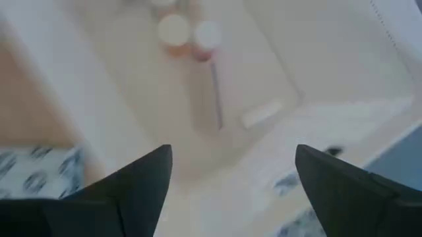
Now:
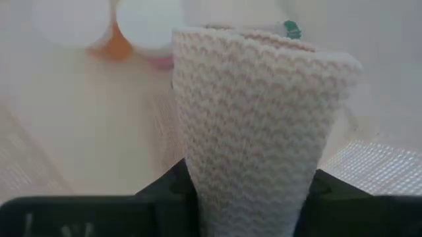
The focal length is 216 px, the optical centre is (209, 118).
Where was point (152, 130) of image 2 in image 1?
[192, 94]
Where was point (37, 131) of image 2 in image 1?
[130, 90]
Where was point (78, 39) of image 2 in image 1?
[170, 41]
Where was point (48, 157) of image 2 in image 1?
[135, 104]
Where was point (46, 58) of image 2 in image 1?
[138, 52]
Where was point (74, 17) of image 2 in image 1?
[169, 32]
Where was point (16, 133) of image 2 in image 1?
[120, 90]
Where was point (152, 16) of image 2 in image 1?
[204, 34]
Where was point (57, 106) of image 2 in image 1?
[142, 77]
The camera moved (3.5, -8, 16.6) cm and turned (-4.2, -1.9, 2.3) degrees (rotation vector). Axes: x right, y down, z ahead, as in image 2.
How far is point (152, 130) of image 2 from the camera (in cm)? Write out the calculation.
In image 1: (192, 94)
Lens distortion: small
Corrected for the turn = (192, 94) rotated by (4.2, 1.9, -2.3) degrees = (198, 78)
Disparity in y = 78 - 130 = -52 px
Pixels from centre = 78 - 118 = -40 px
Depth = (focal length * move down - pixels from centre * move ahead) / disparity = (216 * (-8) - (-40) * 16.6) / (-52) = (-1728 - (-664)) / (-52) = -1064 / (-52) = 20.5 cm
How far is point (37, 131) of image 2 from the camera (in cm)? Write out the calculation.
In image 1: (130, 90)
Lens distortion: small
Corrected for the turn = (130, 90) rotated by (4.2, 1.9, -2.3) degrees = (136, 77)
Disparity in x = 136 - 37 = 99 px
Pixels from centre = 136 - 209 = -73 px
Depth = (focal length * move right - pixels from centre * move ahead) / disparity = (216 * 3.5 - (-73) * 16.6) / 99 = (756 - (-1211.8)) / 99 = 1967.8 / 99 = 19.9 cm
